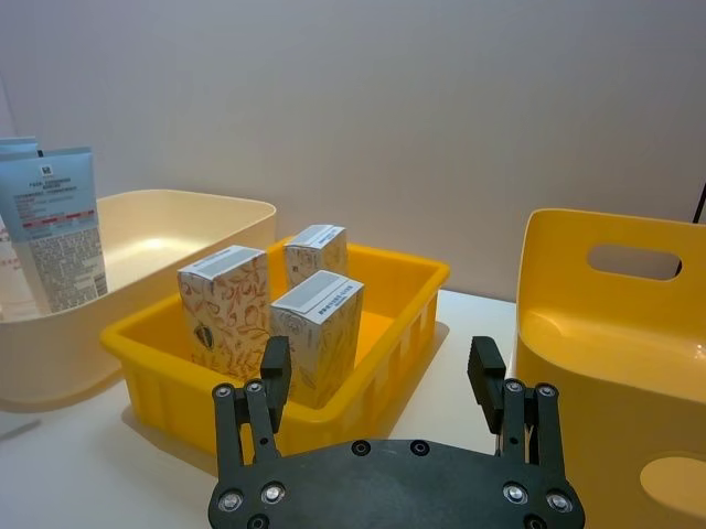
Let me check the distance from the surface at [188, 459] to the cartons located at [318, 336]. Tell me briefly.
Straight line: 0.128 m.
How far do you reckon the surface at [660, 83] is from the surface at [18, 225]? Tell me briefly.
I get 0.544 m.
Need depth of the cartons located at [318, 336] from the camera. Tell me briefly.
It's roughly 0.248 m from the lens.
Tell me if the surface at [20, 54] is farther away than the surface at [455, 211].
Yes
depth of the surface at [66, 387]
Tell me briefly.
Approximately 0.321 m.
Next: depth of the surface at [660, 83] minus depth of the surface at [188, 459]. Tell me briefly.
The surface at [660, 83] is farther by 0.098 m.
Is the surface at [18, 225] more in the foreground than the surface at [482, 152]?
Yes
